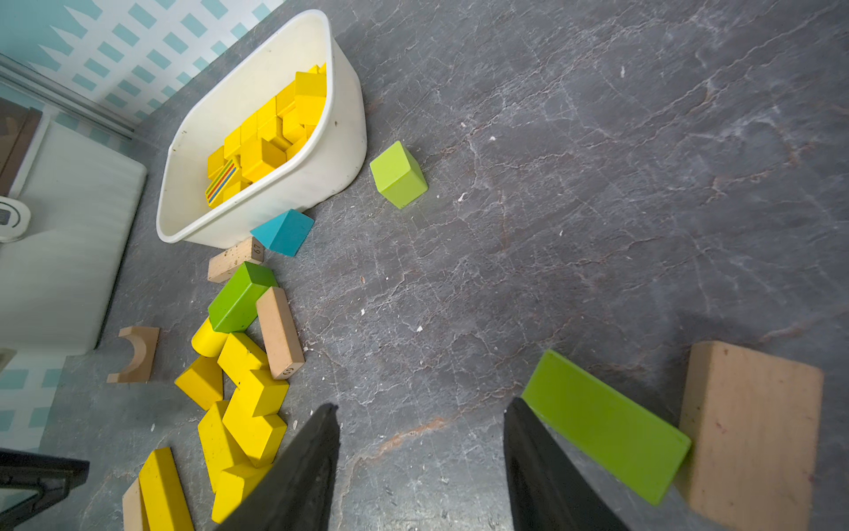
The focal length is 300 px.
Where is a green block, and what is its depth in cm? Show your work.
Pixel: (617, 432)
Edge pixels: (586, 453), (622, 395)
Size in pixels = sqrt((622 - 586)**2 + (453 - 395)**2) = 68 px
Actual size ~ 2.8 cm
Depth = focal length * actual size / size in pixels = 300 * 2.8 / 68 = 12.4 cm
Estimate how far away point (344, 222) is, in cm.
27.5
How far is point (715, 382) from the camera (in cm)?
11.5
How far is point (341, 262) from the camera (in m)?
0.265
